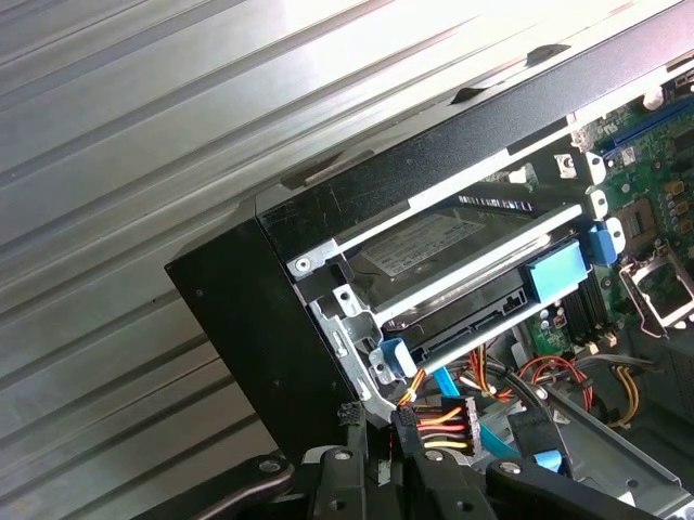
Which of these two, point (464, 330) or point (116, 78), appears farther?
point (116, 78)

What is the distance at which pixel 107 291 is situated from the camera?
314 millimetres

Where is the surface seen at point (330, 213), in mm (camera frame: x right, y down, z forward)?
(-6, -18, 154)

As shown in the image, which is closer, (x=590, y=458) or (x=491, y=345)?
(x=590, y=458)

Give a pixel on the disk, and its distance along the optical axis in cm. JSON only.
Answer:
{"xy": [434, 244], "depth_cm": 25.9}

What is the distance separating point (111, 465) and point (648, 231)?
496 mm

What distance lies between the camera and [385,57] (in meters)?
0.320

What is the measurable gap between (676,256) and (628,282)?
0.050 meters

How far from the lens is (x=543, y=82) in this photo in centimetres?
16.0

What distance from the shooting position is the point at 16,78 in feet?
0.903

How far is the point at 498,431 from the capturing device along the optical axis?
1.102 feet

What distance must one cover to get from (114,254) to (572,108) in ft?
0.982

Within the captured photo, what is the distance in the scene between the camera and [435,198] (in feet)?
0.552

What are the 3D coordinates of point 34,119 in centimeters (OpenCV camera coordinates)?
(-20.8, -9.7, 28.2)

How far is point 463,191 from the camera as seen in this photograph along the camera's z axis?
0.318 meters

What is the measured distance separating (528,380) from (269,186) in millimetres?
279

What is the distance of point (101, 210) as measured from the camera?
30.2 centimetres

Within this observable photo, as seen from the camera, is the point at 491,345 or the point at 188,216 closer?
the point at 188,216
